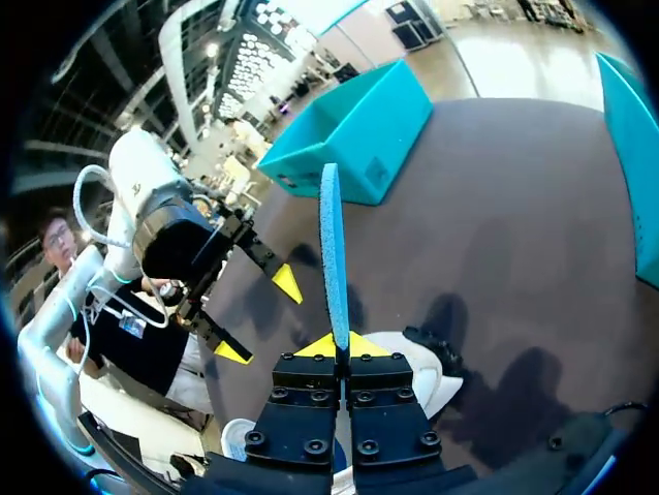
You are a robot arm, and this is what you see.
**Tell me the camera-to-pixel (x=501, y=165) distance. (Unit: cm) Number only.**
22.1

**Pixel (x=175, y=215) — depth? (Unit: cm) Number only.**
15.0

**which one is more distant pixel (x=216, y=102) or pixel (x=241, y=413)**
pixel (x=216, y=102)

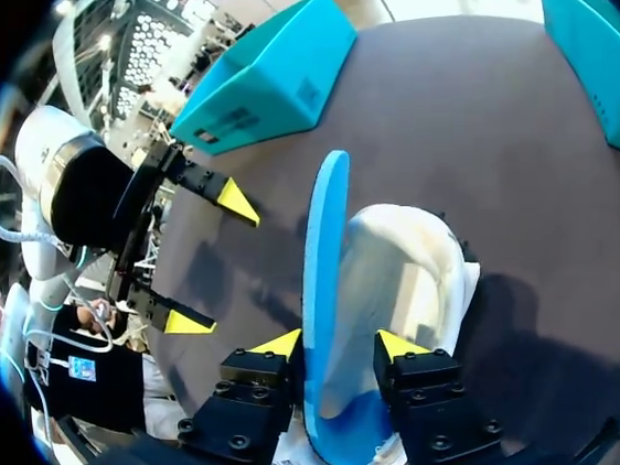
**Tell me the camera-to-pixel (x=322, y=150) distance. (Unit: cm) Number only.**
30.5

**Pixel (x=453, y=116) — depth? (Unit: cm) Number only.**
20.2

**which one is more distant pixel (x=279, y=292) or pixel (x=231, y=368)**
pixel (x=279, y=292)

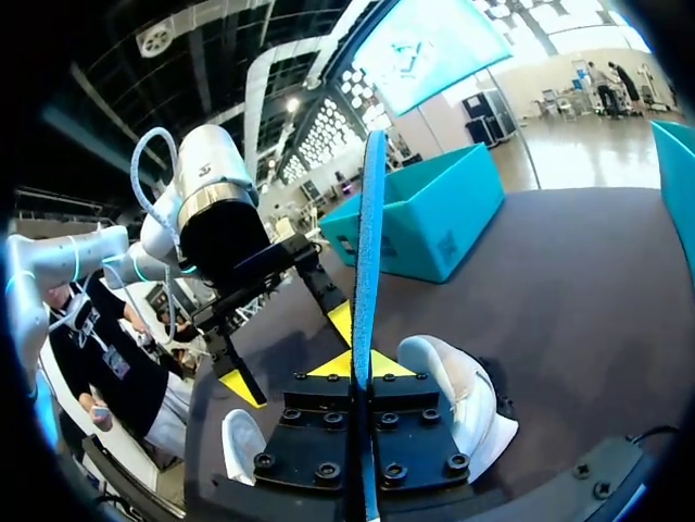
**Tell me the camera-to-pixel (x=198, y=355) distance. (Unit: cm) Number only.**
299.4

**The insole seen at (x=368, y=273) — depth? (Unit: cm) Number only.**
8.3

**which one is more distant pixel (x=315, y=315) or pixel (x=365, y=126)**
pixel (x=365, y=126)

